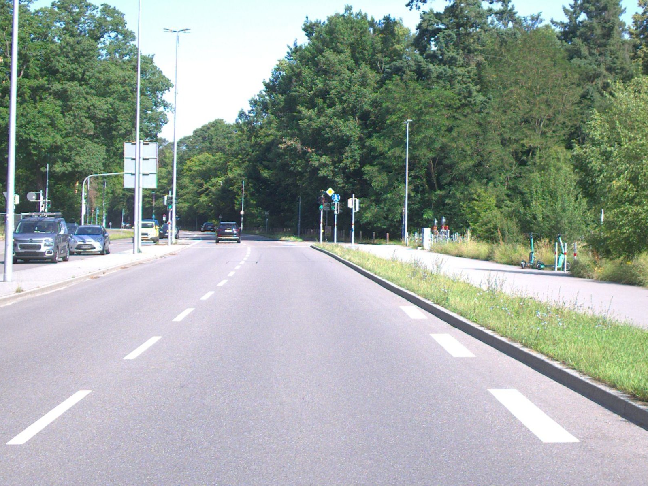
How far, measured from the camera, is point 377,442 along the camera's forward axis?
9.68m

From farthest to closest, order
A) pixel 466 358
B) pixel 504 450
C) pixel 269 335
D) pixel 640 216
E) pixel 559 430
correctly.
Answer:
1. pixel 640 216
2. pixel 269 335
3. pixel 466 358
4. pixel 559 430
5. pixel 504 450

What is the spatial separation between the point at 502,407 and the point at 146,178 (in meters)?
54.0

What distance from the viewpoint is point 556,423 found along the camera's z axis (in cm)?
1052

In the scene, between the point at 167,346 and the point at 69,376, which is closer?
the point at 69,376

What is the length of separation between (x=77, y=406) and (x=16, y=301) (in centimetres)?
1550

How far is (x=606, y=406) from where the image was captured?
37.5ft

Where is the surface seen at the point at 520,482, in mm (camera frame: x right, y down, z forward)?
(1162, 1409, 8222)

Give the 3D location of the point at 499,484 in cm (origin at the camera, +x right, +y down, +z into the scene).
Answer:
(103, 140, 810)

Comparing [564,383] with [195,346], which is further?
[195,346]

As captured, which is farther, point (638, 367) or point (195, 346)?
point (195, 346)

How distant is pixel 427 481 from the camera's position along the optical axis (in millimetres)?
8207

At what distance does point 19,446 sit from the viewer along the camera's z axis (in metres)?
9.47

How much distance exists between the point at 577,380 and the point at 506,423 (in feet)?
7.98

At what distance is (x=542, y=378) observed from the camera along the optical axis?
1346 cm

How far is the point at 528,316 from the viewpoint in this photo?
1915cm

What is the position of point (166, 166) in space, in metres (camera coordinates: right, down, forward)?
(-7.30, -3.52, 64.40)

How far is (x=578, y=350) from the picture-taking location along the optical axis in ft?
44.9

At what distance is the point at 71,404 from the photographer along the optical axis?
11736mm

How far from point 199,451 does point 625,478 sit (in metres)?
2.77

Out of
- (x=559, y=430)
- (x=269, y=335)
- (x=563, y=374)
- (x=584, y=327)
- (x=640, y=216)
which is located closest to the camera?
(x=559, y=430)

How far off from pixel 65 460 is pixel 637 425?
427 centimetres

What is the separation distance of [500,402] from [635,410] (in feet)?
4.38
